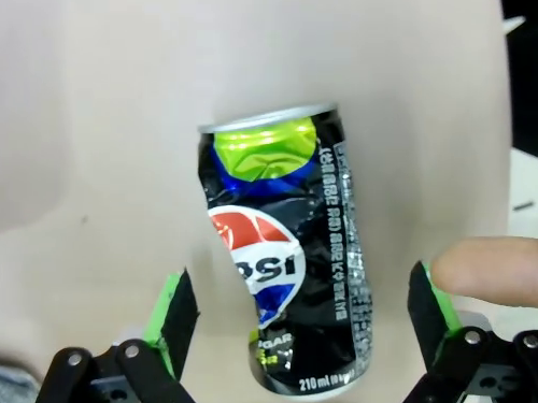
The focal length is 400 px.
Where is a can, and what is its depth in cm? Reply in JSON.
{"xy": [273, 168], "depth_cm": 11.9}
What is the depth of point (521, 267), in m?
0.101
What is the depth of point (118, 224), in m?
0.169
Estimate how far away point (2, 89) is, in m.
0.155
